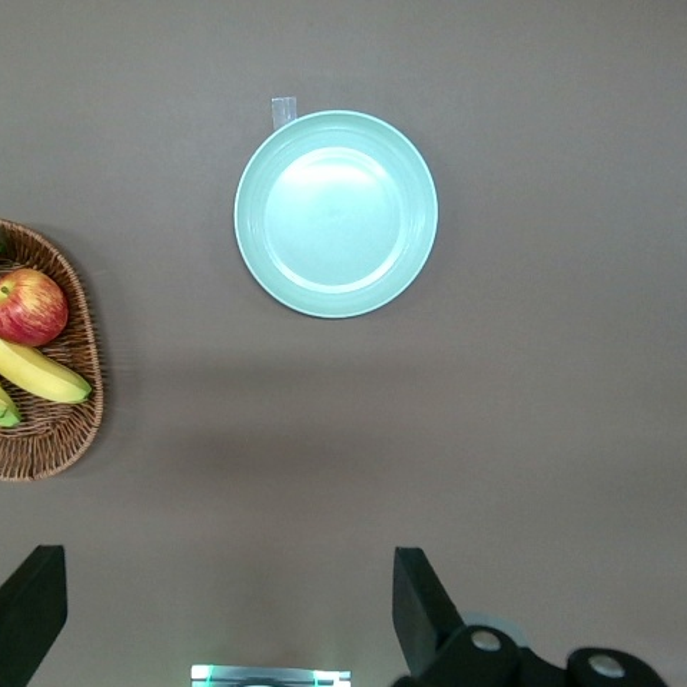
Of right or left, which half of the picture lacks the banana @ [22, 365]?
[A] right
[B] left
[A]
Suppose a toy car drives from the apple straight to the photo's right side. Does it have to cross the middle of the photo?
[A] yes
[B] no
[A]
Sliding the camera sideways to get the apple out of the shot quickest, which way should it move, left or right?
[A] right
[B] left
[A]
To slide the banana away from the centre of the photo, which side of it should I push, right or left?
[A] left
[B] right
[B]
